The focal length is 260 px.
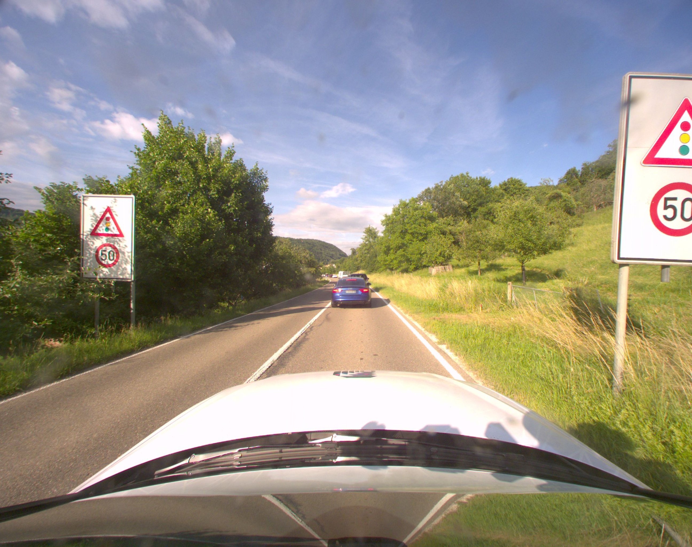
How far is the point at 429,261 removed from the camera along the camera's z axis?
106 feet

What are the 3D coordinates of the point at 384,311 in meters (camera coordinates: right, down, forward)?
(1.35, 1.57, 10.54)

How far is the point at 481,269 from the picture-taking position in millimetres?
27105

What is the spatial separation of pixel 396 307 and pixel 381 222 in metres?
31.0

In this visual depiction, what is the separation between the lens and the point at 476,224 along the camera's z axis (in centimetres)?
2302

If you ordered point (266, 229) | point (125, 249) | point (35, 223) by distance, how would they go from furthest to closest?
point (266, 229)
point (35, 223)
point (125, 249)

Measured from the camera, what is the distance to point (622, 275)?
3.25 metres

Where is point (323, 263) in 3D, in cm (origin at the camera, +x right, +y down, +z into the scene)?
(-509, -160, 4802)

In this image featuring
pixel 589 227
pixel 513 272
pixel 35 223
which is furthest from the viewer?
pixel 513 272

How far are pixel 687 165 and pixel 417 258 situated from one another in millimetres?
36054

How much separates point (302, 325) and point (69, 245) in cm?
717

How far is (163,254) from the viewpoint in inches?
352

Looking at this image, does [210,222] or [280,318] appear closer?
[280,318]

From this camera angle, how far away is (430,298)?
1192 cm

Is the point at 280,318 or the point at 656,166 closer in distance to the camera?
the point at 656,166

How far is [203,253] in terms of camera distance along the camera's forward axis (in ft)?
30.0

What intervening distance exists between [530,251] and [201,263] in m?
16.9

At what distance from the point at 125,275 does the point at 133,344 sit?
5.77ft

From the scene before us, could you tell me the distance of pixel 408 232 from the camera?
41.2 m

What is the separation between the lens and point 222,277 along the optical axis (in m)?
11.6

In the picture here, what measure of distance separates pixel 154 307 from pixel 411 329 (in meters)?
9.10

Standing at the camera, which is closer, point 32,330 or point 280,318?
point 32,330

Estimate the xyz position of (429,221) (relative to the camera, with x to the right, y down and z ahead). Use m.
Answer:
(12.30, -7.76, 40.67)
